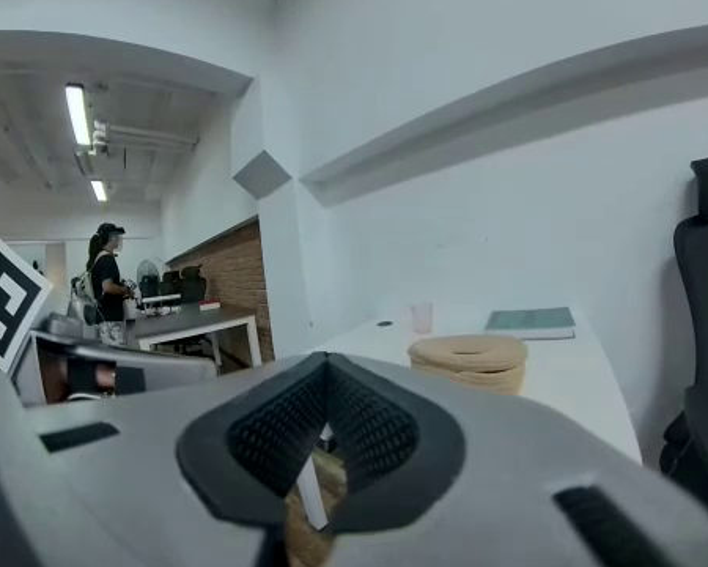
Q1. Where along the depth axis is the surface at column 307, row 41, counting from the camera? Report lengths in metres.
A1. 0.885 m

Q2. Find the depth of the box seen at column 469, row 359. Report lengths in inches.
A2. 15.1 in

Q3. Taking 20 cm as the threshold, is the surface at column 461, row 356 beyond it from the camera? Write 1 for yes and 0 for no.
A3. 1

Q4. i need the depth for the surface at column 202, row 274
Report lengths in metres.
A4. 3.076 m

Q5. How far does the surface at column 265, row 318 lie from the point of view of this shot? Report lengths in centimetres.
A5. 194.7 cm

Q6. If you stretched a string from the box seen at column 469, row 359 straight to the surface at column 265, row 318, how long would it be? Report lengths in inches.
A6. 72.2 in

